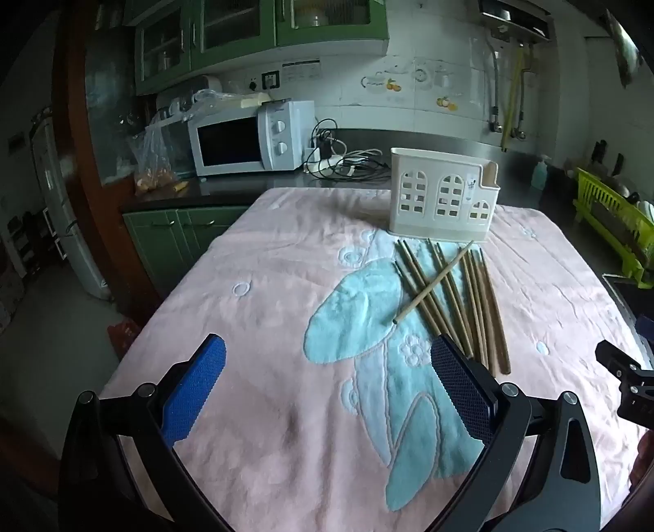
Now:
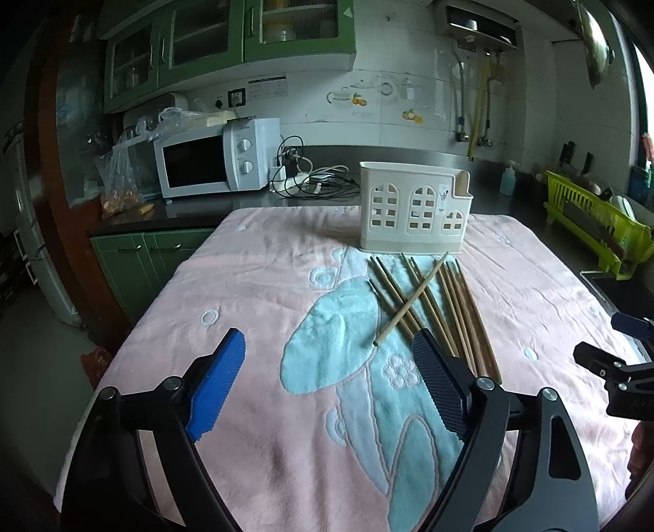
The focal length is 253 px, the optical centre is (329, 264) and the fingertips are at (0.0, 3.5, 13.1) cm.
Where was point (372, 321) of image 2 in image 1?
[394, 301]
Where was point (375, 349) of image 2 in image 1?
[394, 327]
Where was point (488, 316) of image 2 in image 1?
[505, 306]
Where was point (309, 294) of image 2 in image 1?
[336, 272]
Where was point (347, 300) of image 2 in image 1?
[372, 280]
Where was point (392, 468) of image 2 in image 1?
[397, 441]
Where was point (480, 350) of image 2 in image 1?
[493, 339]
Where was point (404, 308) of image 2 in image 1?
[425, 291]
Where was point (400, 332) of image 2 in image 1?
[419, 313]
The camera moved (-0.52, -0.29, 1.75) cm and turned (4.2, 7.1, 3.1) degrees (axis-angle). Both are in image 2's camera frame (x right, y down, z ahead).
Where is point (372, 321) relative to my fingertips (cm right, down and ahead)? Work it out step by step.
Same point in image 1: (394, 301)
Lens distortion: small
With the camera's turn undone = (394, 301) rotated by (-4.2, -7.1, -3.1) degrees = (364, 316)
Parallax in x = 364 - 372 = -8 px, too small to triangulate
Depth: about 28.8 cm
Right of the camera: about 5.1 cm
Down from the camera: about 6.7 cm
Offset = (right, down, depth) - fingertips = (5.1, 6.7, 28.8) - (0.0, 3.5, 13.1) = (5.1, 3.2, 15.7) cm
Would closing now pinch that exact spot? no
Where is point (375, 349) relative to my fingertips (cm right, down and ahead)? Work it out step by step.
Same point in image 1: (394, 327)
Lens distortion: small
With the camera's turn undone = (394, 327) rotated by (-4.2, -7.1, -3.1) degrees = (366, 342)
Parallax in x = 366 - 375 = -9 px, too small to triangulate
Depth: about 25.3 cm
Right of the camera: about 4.9 cm
Down from the camera: about 8.9 cm
Offset = (right, down, depth) - fingertips = (4.9, 8.9, 25.3) - (0.0, 3.5, 13.1) = (4.9, 5.4, 12.2) cm
Would closing now pinch that exact spot? no
